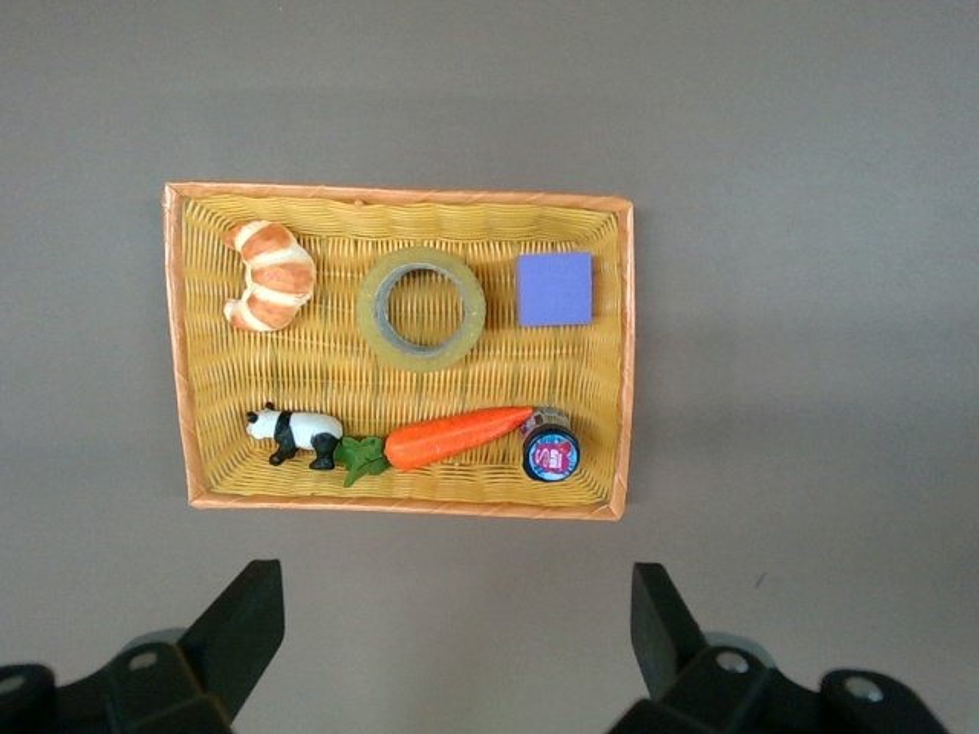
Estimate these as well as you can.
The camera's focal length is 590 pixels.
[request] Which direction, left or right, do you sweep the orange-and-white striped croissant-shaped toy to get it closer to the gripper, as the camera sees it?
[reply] right
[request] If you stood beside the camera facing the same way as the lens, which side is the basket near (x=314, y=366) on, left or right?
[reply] left
